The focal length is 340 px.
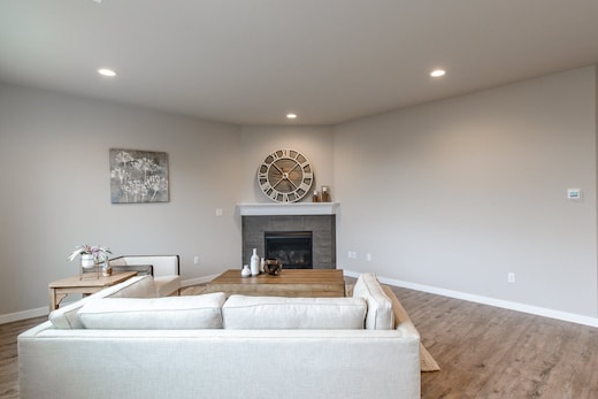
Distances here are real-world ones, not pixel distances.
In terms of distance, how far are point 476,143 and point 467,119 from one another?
0.34 m

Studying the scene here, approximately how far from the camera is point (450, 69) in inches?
132

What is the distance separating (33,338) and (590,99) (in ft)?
15.8

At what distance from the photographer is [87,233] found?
439cm

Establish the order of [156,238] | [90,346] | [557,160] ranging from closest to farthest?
[90,346] < [557,160] < [156,238]

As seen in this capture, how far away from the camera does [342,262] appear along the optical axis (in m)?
5.83

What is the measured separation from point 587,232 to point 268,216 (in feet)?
14.0

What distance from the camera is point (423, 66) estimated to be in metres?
3.27

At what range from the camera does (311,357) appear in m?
1.75

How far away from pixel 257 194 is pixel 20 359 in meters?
4.18

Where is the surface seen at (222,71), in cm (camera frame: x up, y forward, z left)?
(128, 350, 76)

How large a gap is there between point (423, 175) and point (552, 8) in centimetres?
262

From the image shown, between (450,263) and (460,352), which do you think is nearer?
(460,352)

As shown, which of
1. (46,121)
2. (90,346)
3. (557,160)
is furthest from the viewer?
(46,121)

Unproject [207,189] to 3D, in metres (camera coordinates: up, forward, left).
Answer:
(0.16, 5.49, 1.43)

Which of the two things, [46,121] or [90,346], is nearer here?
[90,346]

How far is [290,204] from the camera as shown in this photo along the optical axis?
5.66 meters

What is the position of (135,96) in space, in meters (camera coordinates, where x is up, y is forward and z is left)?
(1.26, 4.31, 1.98)

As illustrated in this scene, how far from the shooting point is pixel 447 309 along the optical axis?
384cm

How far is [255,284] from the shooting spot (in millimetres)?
3392

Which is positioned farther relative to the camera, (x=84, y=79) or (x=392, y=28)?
(x=84, y=79)

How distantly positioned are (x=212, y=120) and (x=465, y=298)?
14.9 feet

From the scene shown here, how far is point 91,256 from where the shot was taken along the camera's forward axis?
3599mm
